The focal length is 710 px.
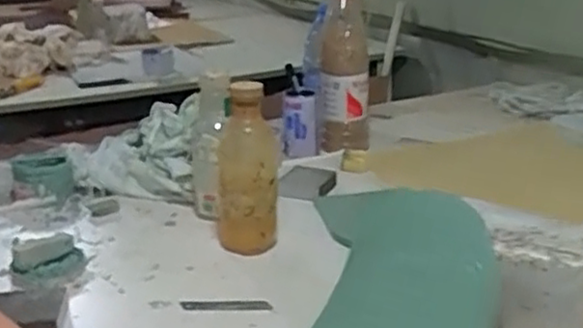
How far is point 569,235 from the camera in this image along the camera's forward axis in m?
0.690

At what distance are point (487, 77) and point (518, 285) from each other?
1234 millimetres

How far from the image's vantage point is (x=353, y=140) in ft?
4.220

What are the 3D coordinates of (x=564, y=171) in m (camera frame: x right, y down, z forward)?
(0.461, 0.012, 1.174)

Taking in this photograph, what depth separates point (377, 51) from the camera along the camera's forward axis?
219.0cm

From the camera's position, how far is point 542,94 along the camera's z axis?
60.46 inches

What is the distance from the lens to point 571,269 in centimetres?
65.6

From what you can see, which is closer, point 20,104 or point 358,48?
point 358,48

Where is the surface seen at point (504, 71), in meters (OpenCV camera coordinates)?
(0.524, -0.227, 1.720)

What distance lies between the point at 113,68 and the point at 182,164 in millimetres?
1056

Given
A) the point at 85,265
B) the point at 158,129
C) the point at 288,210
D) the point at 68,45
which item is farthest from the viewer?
the point at 68,45

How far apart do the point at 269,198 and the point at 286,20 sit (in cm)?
195.7

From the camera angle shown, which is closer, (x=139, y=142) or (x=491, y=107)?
(x=139, y=142)

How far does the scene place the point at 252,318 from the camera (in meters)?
0.757

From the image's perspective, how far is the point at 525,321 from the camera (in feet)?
2.253

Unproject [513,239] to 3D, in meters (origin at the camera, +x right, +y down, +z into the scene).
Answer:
(0.223, 0.076, 0.700)

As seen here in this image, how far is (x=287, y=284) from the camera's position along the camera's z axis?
2.778 feet

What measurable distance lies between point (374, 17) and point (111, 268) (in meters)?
1.599

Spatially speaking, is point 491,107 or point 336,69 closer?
point 336,69

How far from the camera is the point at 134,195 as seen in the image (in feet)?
3.500

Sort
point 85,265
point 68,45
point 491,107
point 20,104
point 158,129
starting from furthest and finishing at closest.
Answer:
1. point 68,45
2. point 20,104
3. point 491,107
4. point 158,129
5. point 85,265

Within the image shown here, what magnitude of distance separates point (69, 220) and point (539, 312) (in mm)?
647

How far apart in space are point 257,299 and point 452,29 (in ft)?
4.527
